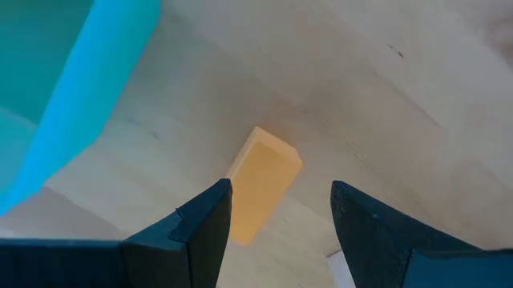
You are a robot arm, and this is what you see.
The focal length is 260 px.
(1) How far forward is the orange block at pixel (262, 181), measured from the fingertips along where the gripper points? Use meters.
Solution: 0.032 m from the fingertips.
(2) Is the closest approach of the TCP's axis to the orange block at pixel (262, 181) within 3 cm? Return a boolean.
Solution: True
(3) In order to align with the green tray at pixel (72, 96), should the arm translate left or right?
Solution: Easy: left.
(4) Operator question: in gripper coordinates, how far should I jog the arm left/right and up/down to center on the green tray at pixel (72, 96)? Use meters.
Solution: Move 0.086 m to the left and 0.039 m up.
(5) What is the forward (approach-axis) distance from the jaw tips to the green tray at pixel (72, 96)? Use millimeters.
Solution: The green tray at pixel (72, 96): 8 mm.
